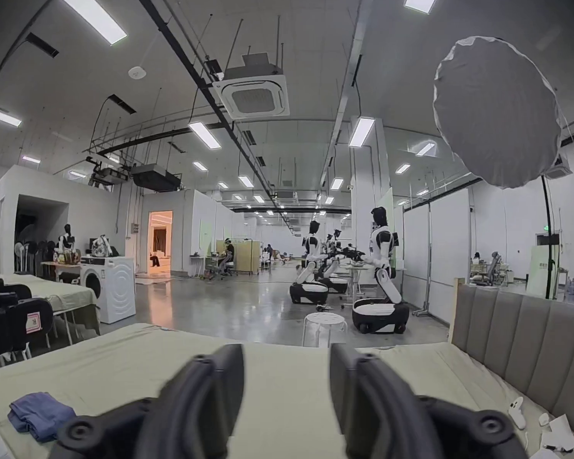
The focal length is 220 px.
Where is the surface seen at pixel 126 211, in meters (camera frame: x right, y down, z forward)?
(-5.624, -0.793, 6.397)

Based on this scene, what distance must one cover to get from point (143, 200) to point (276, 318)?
730.3 centimetres

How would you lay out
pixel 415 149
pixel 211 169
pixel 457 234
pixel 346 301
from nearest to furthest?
pixel 457 234 → pixel 346 301 → pixel 415 149 → pixel 211 169

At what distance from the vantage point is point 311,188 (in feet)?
31.39

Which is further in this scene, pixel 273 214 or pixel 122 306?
pixel 273 214

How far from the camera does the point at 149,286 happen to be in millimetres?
4817

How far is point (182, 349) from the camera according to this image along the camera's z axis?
88.5 centimetres

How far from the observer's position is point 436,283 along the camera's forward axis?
8.928ft

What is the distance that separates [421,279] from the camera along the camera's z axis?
10.459 ft

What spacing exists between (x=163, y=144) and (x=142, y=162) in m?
1.16

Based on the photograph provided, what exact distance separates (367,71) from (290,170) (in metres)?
5.61

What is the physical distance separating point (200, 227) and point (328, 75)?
6.39 metres

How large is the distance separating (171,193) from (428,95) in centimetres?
871.4

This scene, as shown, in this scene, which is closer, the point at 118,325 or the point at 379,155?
the point at 118,325

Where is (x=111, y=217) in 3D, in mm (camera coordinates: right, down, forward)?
(-6203, -627, 6177)

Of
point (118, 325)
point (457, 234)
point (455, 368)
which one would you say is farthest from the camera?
point (457, 234)

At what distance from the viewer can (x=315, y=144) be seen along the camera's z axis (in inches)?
305.94

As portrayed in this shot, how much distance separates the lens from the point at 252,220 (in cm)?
857.9

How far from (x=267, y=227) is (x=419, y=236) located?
19.577 ft

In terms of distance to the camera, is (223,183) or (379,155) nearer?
(379,155)

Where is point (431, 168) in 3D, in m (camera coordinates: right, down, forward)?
(6.154, -2.781, 7.929)

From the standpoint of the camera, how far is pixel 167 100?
16.161ft

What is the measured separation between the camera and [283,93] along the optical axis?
2893mm
